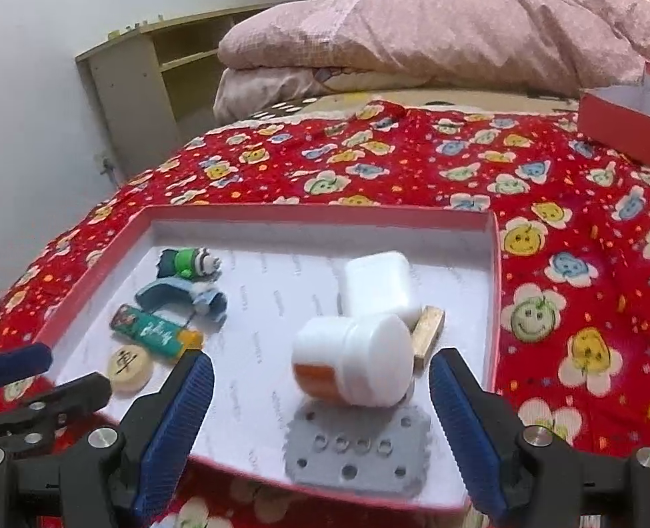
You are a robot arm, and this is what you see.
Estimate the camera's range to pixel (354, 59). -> Around 0.716 m.
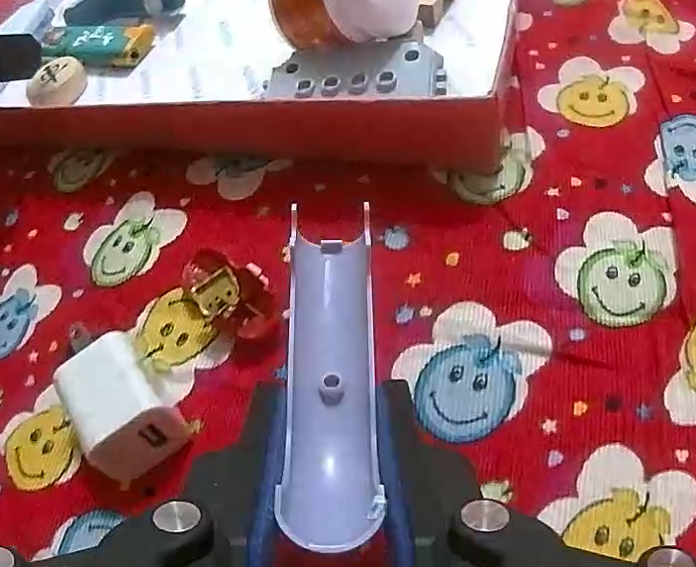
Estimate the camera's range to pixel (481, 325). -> Around 0.161 m.
